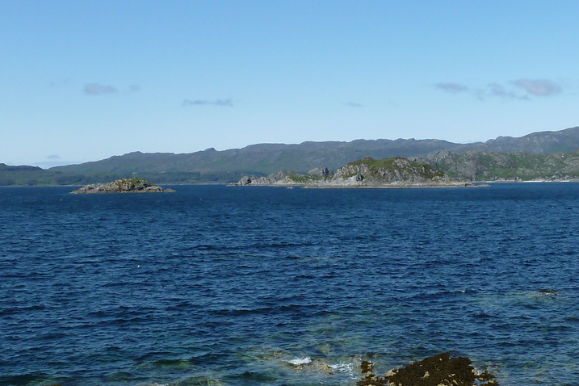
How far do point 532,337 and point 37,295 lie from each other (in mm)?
48779

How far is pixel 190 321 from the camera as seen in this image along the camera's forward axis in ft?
187

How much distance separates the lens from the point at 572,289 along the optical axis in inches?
2531

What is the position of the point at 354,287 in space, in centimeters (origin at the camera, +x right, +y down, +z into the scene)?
(712, 1024, 7002)

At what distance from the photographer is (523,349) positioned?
148 ft

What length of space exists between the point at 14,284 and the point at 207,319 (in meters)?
29.6

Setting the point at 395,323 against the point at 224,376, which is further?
the point at 395,323

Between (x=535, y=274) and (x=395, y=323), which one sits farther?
(x=535, y=274)

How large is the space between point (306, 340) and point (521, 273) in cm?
3612

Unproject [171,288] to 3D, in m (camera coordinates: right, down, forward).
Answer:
(-12.10, 10.25, 71.69)

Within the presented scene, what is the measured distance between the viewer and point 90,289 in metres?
72.7

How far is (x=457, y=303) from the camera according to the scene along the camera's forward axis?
197ft

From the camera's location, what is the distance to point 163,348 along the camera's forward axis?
49.3 m

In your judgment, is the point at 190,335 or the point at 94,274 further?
the point at 94,274

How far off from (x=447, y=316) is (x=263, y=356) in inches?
690

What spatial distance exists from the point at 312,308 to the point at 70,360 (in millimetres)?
21820

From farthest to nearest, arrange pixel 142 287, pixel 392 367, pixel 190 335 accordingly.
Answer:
pixel 142 287 → pixel 190 335 → pixel 392 367

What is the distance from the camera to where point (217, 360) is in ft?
151

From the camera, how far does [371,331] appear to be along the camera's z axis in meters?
52.1

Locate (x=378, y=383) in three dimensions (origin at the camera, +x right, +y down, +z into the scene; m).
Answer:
(5.43, 11.59, 39.30)

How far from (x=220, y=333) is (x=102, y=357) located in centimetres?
902

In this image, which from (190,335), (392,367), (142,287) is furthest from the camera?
(142,287)

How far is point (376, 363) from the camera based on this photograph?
43.5 m
